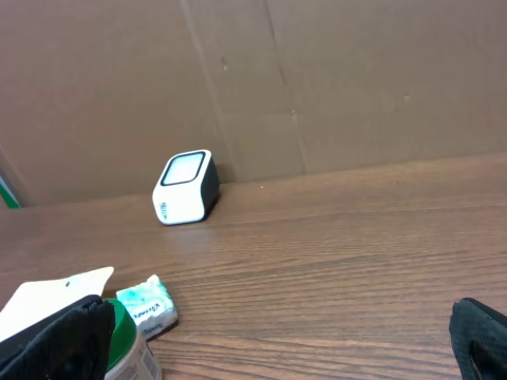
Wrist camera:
If the end effector travels 80 mm straight along where it's pointed, does it stop short of the green lid near (124, 337)? (yes/no)
yes
If the end effector travels 300 mm straight along where it's pointed, does it stop short of the barcode near (149, 363)? (yes/no)
no
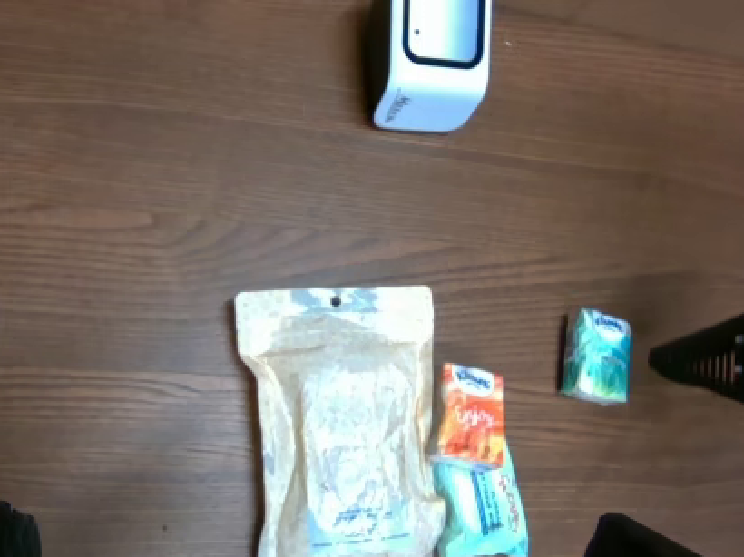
If the end effector travels 400 mm straight along where it's pointed, does it stop short of the small orange carton near (470, 441)? (yes/no)
no
